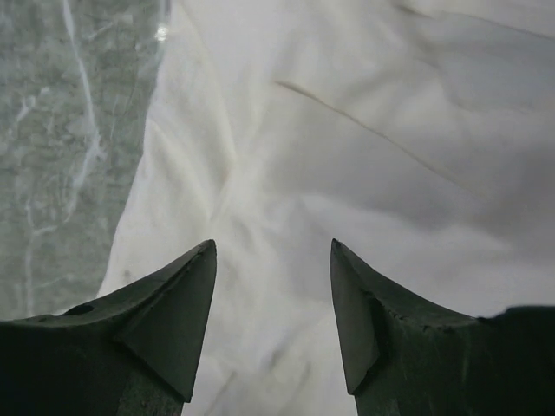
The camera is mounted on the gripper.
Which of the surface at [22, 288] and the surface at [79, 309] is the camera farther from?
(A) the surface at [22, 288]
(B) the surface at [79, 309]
A
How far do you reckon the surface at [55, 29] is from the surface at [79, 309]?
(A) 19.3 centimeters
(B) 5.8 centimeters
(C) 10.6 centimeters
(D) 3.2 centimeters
A
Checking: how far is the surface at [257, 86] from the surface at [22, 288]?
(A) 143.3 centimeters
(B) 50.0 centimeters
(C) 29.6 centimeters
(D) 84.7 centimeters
C
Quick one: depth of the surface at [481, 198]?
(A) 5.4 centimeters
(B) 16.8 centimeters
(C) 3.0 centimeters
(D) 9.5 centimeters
B
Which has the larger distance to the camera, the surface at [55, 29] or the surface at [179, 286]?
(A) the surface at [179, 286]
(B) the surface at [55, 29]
B
